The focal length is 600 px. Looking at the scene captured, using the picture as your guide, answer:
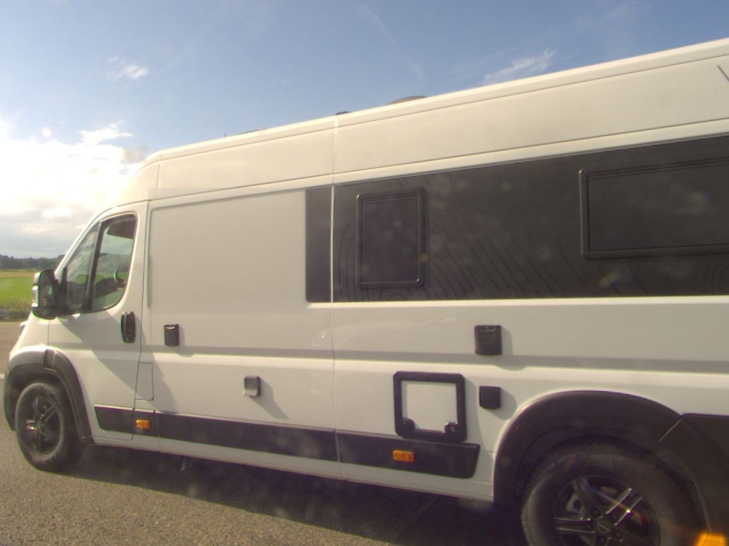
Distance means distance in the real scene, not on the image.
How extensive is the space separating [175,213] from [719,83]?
10.0 feet

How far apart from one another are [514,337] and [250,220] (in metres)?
1.76

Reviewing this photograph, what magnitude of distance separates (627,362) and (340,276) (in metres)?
1.44

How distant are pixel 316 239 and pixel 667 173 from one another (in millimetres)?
1751

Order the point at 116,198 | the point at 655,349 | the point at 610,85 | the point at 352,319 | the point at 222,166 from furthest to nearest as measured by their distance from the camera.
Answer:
the point at 116,198 > the point at 222,166 > the point at 352,319 > the point at 610,85 > the point at 655,349

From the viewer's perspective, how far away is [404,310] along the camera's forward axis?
10.8ft

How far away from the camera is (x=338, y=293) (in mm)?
3479

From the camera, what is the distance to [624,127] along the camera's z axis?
2970 millimetres

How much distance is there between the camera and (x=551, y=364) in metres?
3.00

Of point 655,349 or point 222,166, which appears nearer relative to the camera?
point 655,349

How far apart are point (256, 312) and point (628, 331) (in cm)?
200

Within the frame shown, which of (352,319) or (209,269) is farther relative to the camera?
(209,269)

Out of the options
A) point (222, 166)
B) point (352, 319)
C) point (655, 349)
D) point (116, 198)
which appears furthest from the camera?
point (116, 198)

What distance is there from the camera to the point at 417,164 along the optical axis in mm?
3360

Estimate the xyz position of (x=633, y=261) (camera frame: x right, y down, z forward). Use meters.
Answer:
(1.17, -0.05, 2.85)

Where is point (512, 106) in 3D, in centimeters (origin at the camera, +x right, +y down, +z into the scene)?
(74, -82, 320)

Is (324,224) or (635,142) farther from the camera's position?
(324,224)

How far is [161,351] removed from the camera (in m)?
4.02

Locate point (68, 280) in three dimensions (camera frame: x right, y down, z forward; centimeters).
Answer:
(-239, 6, 459)

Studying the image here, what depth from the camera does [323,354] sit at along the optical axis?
11.4 feet

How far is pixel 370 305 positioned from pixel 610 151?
1369 millimetres

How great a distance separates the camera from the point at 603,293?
2.92m

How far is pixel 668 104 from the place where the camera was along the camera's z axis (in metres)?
2.90
